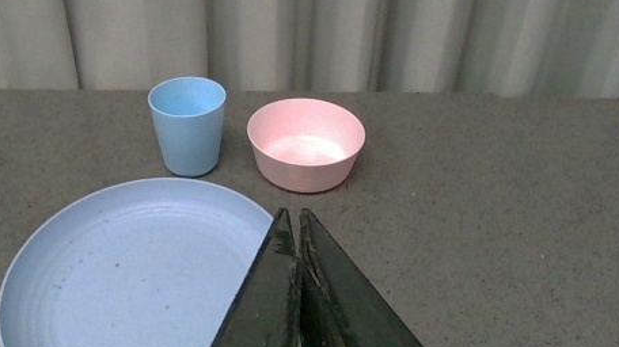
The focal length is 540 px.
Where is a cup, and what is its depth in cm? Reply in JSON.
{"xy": [188, 103], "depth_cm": 57.8}
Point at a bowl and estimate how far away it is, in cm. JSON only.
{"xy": [306, 140], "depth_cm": 60.2}
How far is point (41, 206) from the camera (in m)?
0.521
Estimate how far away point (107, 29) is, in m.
0.680
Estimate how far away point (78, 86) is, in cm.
72.7
